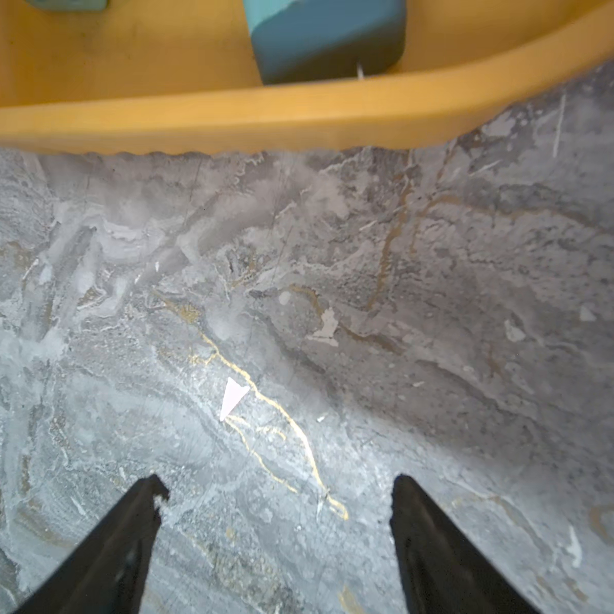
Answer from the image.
For alignment with the oblong yellow plastic tub at column 137, row 78, how should the TCP move sideways and vertically in the tool frame, in cm? Count right and down as positive. -6.0, -10.2
How far does the arm still need to advance before the fingertips are even with the oblong yellow plastic tub at column 137, row 78, in cm? 10.2
